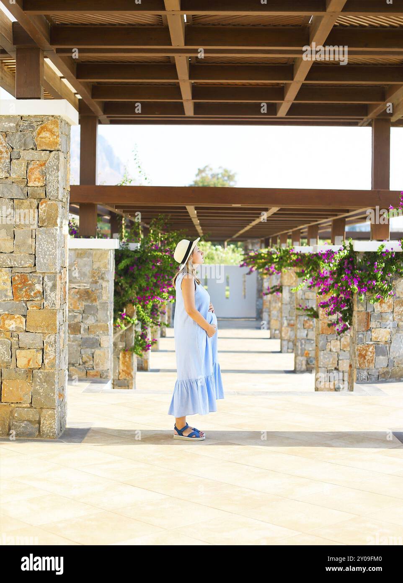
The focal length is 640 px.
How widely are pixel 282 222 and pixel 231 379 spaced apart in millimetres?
4357

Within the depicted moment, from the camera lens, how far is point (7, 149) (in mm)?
5375

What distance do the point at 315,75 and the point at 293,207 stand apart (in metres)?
3.90

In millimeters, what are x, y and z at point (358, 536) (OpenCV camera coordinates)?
(824, 1281, 3350)

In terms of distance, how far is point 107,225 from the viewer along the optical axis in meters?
29.6

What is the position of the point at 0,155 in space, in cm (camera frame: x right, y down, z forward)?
(-169, -114, 538)

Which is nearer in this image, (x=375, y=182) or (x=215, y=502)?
(x=215, y=502)

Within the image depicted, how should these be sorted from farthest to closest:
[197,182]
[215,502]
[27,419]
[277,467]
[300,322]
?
1. [197,182]
2. [300,322]
3. [27,419]
4. [277,467]
5. [215,502]

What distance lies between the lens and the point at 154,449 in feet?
16.9

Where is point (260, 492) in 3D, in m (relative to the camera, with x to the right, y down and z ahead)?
(0.38, 1.28, 4.08)

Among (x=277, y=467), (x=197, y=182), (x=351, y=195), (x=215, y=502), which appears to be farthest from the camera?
(x=197, y=182)

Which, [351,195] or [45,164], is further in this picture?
[351,195]

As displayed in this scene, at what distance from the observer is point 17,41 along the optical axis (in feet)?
18.8

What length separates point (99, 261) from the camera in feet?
30.0

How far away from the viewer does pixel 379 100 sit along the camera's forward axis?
316 inches

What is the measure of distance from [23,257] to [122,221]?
7.71 meters

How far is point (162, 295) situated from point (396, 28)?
699 centimetres

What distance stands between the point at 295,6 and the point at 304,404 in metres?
4.10

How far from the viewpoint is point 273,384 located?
12.3 metres

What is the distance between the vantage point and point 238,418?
6410mm

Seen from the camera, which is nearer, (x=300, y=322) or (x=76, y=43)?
(x=76, y=43)

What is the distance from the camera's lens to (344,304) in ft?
33.1

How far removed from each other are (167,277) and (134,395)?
13.8ft
